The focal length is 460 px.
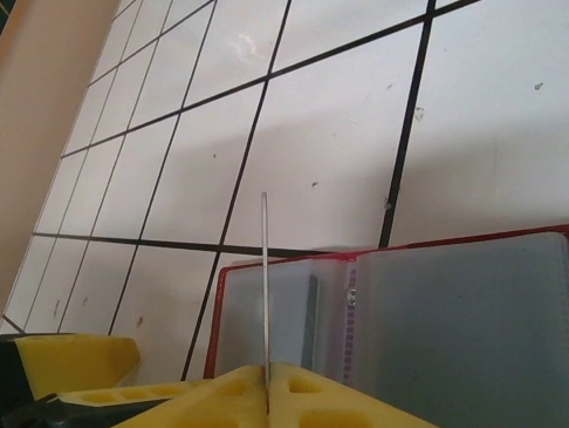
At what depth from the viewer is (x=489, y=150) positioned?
0.483 ft

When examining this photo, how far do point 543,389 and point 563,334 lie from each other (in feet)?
0.043

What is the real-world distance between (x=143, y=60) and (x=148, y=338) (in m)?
0.295

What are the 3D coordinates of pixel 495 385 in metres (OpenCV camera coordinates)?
(0.051, 0.041, 0.114)

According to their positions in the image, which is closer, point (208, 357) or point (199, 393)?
point (199, 393)

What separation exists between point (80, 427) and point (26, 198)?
1.808 ft

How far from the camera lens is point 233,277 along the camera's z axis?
209 millimetres

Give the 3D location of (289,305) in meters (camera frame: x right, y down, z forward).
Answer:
(0.002, 0.034, 0.173)

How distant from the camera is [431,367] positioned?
12.6cm

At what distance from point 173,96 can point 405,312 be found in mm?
275

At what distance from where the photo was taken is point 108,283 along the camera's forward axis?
0.326 m

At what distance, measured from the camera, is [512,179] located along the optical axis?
139 mm

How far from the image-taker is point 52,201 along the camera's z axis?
525 millimetres

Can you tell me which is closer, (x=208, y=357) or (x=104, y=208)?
(x=208, y=357)

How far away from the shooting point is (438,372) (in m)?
0.125

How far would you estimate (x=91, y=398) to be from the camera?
0.144 meters

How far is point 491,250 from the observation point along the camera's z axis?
12.7cm

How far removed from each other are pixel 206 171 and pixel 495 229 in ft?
0.584

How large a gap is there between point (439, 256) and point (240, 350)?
9.4 centimetres

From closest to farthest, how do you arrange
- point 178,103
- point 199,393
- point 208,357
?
point 199,393, point 208,357, point 178,103

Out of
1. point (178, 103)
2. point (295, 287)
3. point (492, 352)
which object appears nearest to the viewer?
point (492, 352)

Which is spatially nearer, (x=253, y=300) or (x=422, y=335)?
(x=422, y=335)

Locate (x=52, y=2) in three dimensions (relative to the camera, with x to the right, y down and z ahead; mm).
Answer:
(-324, -294, 626)
